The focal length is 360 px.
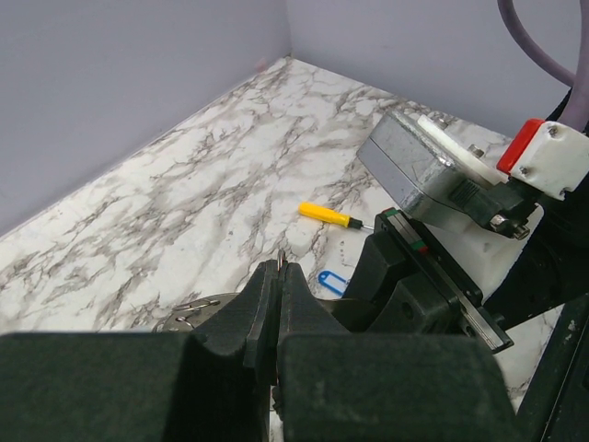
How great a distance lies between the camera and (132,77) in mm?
621

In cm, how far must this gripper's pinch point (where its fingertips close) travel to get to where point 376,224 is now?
6.2

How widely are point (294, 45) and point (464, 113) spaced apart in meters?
0.44

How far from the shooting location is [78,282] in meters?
0.51

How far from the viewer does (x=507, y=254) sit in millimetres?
141

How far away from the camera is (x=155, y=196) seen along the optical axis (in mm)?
604

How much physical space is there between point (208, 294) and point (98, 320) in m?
0.15

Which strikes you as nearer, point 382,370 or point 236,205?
point 382,370

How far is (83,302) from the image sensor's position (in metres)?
0.49

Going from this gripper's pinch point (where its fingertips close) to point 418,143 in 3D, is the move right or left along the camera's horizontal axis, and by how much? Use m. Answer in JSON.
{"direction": "right", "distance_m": 0.048}

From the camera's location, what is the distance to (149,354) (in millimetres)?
33

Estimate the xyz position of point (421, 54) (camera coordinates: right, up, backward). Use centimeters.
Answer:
(23.6, 32.6, -68.4)

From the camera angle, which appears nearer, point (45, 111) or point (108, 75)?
point (45, 111)

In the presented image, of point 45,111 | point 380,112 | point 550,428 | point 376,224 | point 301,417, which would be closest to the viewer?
point 301,417

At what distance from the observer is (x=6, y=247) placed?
1.835 feet

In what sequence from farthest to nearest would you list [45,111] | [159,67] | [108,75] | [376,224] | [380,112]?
1. [380,112]
2. [159,67]
3. [108,75]
4. [45,111]
5. [376,224]

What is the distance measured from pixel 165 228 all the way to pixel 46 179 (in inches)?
8.98

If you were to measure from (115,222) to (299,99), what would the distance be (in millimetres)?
430

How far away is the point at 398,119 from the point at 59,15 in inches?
22.80

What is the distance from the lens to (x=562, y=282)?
0.18m

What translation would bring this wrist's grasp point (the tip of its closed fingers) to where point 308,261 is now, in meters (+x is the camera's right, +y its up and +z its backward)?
(0.022, -0.032, -0.356)

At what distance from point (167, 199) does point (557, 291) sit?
548 mm

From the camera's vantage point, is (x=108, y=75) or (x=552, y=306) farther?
(x=108, y=75)

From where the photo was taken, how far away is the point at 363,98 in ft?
2.42

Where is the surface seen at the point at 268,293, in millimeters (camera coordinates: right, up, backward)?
(-9, -20, -105)

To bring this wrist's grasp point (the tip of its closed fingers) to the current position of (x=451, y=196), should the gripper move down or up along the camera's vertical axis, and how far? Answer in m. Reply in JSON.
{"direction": "up", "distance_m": 0.029}

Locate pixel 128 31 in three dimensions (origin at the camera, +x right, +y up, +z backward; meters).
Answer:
(-0.274, 0.314, -0.578)
